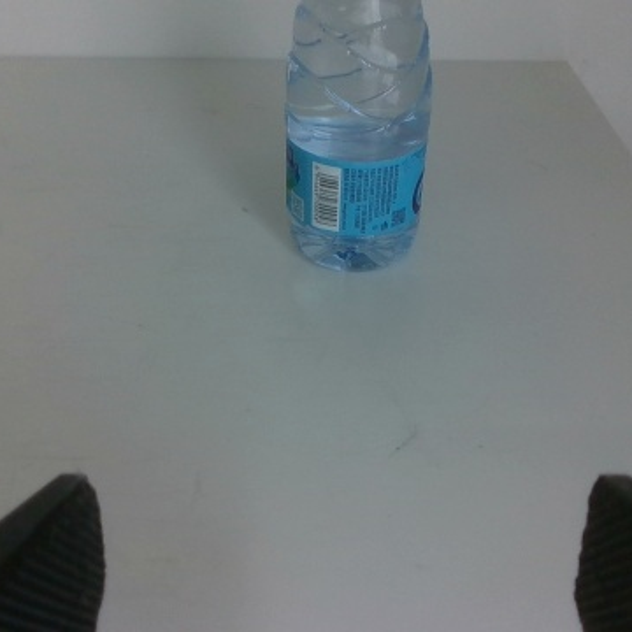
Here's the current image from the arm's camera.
The approach depth from the fingertips to the bottle at x=360, y=72 is about 23 cm.
Relative to my fingers, the bottle at x=360, y=72 is on my right.
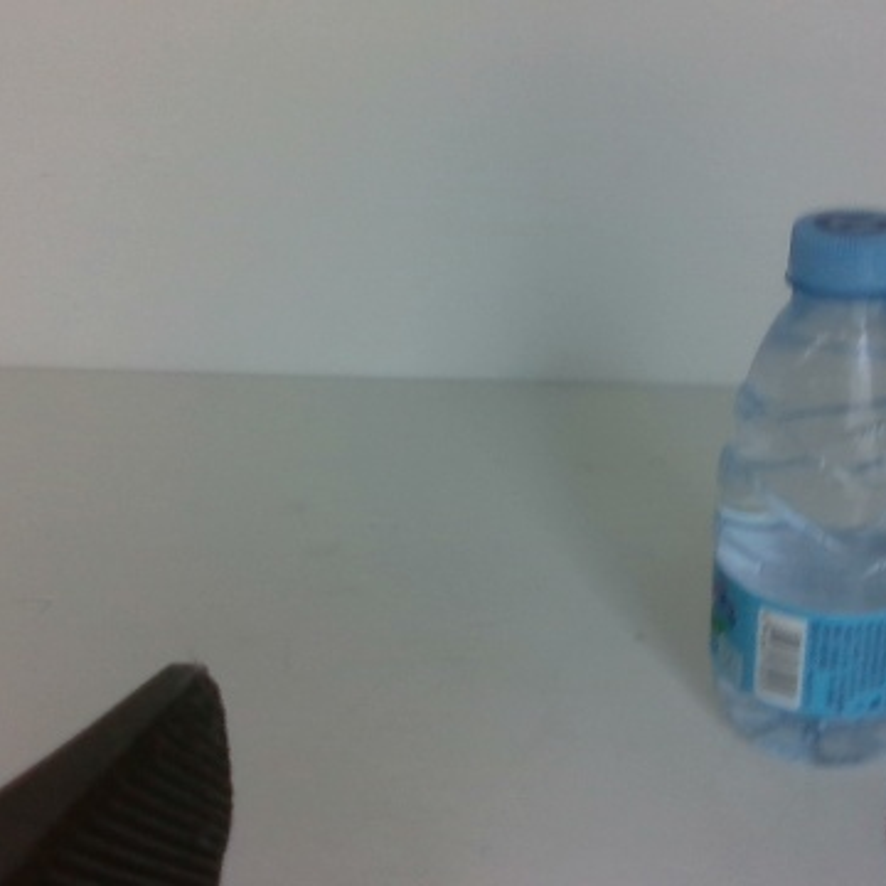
The approach depth from the fingertips to the bottle at x=835, y=488 is about 17 cm.
Relative to my fingers, the bottle at x=835, y=488 is on my right.
